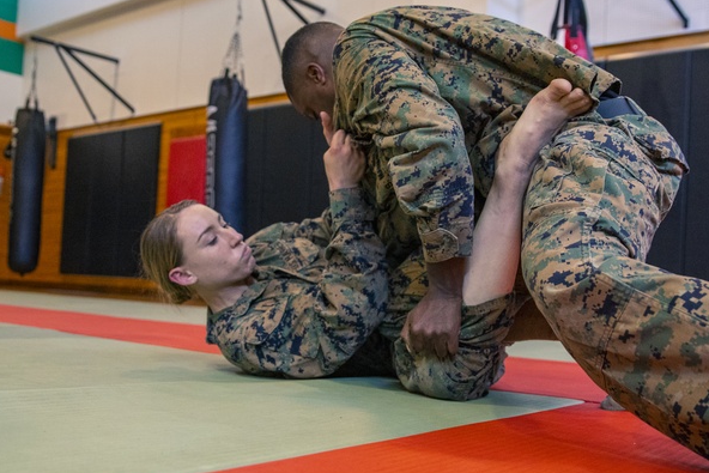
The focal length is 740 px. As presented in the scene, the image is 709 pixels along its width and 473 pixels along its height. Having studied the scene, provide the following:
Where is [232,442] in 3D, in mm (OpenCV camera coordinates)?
(-210, 355, 1258)

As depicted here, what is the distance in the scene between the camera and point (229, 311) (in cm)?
211

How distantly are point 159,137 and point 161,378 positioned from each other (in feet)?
21.8

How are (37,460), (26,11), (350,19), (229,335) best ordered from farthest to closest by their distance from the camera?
(26,11) > (350,19) > (229,335) > (37,460)

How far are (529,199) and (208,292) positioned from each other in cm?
105

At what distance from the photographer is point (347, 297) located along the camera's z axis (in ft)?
6.17

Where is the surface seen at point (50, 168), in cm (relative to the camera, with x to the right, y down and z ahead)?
(-391, -87, 954)

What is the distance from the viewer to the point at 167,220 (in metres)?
2.13

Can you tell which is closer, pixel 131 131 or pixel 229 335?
pixel 229 335

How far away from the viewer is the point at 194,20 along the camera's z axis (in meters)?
8.25

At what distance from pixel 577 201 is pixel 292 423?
27.0 inches

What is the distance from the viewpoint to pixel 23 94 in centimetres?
1041

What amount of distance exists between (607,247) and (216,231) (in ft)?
3.96

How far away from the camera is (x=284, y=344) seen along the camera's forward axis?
2036mm

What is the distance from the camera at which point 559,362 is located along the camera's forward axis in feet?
10.7

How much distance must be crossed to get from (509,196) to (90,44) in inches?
353

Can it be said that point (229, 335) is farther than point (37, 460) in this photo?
Yes

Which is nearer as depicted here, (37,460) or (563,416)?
(37,460)

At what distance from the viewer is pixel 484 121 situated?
5.79 feet

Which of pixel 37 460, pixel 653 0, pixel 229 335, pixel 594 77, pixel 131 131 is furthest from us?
pixel 131 131

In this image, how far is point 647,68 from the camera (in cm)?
501

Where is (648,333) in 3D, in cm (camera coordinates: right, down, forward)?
(43, 14, 109)

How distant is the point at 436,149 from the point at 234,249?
811 millimetres
